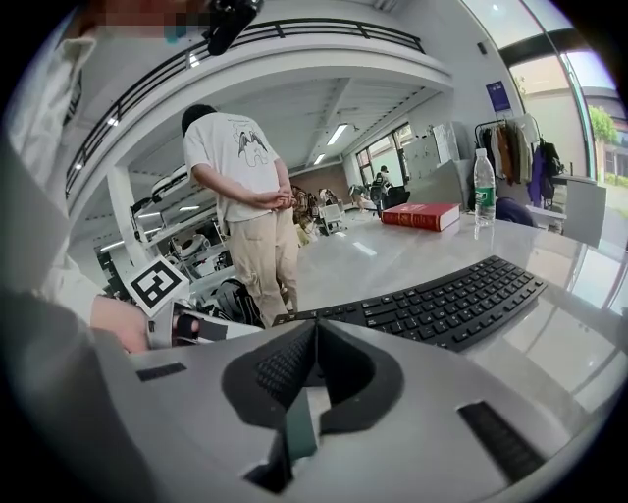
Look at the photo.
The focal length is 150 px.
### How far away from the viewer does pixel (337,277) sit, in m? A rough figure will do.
About 0.34m.

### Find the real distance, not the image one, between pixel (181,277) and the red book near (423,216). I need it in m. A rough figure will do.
About 0.60m.

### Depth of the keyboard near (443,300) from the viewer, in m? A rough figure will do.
About 0.16m.

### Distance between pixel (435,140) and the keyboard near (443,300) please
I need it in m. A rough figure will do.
About 2.99m.

